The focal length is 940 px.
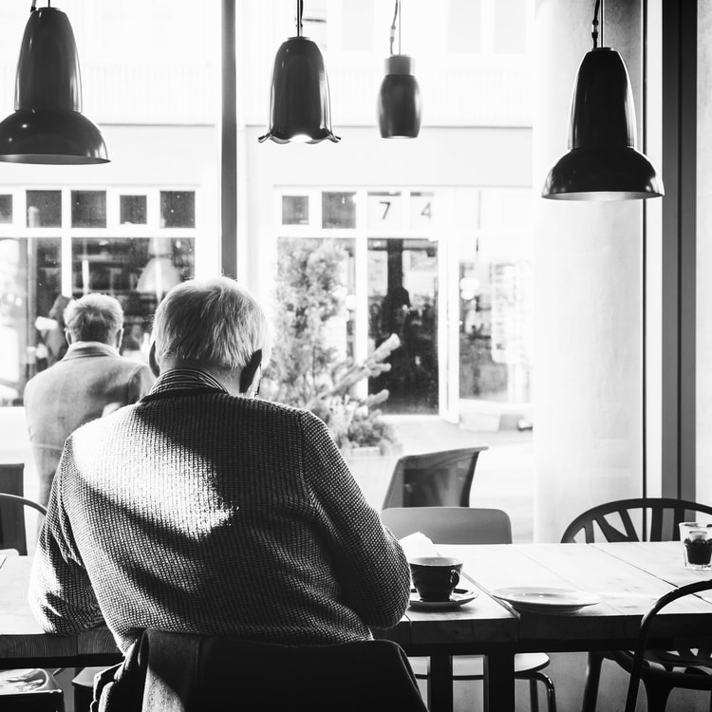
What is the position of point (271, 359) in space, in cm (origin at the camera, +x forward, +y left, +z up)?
(482, 43, -2)

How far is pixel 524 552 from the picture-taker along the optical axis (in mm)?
2822

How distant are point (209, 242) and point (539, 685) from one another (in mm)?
2418

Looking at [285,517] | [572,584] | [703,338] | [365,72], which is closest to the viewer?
[285,517]

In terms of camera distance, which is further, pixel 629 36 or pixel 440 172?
pixel 440 172

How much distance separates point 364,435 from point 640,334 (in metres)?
1.43

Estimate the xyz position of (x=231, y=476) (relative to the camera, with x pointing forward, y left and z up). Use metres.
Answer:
(1.56, 0.21, -0.20)

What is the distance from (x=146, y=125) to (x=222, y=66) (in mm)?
596

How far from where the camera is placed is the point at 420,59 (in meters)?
4.81

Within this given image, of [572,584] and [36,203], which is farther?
[36,203]

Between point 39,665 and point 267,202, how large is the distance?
10.4 ft

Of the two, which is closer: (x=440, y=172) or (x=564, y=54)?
(x=564, y=54)

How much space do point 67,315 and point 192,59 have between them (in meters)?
1.35

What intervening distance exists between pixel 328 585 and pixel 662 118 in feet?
9.86

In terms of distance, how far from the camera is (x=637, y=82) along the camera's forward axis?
13.3ft

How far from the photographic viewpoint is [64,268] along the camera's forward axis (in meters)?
4.26

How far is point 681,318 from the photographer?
394 centimetres

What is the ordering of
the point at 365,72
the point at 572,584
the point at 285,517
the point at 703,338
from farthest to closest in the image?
1. the point at 365,72
2. the point at 703,338
3. the point at 572,584
4. the point at 285,517

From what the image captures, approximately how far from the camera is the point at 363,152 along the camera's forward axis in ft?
15.9

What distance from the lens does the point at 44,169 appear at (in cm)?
430

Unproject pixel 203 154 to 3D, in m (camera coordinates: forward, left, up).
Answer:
(4.55, 0.74, 0.98)

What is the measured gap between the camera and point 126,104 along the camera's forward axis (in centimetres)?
441

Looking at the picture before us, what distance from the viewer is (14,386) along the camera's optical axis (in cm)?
418
